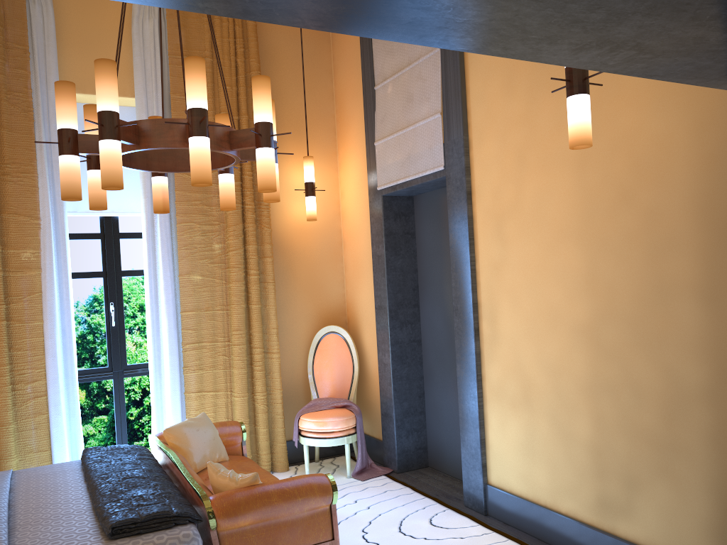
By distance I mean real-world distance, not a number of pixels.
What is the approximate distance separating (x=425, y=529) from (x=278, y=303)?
7.55ft

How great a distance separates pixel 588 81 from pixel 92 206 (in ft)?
7.87

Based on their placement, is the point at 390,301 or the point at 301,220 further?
the point at 301,220

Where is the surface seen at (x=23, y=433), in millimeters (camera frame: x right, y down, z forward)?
(-2322, 1007, 4294)

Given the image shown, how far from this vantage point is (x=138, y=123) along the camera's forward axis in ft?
9.15

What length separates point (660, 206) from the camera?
9.05 feet

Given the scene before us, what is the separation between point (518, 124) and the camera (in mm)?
3526

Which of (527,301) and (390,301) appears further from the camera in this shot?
(390,301)

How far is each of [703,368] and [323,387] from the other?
10.5ft

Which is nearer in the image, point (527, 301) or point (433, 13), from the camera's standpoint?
point (433, 13)

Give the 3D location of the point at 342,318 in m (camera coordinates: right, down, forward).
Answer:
(-0.19, 0.30, 5.58)

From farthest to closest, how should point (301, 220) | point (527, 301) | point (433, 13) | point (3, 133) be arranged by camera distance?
point (301, 220)
point (3, 133)
point (527, 301)
point (433, 13)

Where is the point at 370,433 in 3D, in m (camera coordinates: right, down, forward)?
(0.06, 1.26, 5.33)

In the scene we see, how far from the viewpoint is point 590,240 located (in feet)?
10.2

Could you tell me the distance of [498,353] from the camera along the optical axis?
149 inches

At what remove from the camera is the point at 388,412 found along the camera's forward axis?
4.95 meters

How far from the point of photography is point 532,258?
3482mm

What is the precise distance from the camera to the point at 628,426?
9.75 feet

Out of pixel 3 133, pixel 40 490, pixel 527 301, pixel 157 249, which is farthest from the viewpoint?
pixel 157 249

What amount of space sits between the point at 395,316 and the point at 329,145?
171 cm

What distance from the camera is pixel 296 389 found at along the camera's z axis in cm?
537

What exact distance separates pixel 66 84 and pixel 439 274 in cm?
282

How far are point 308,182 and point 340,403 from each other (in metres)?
1.82
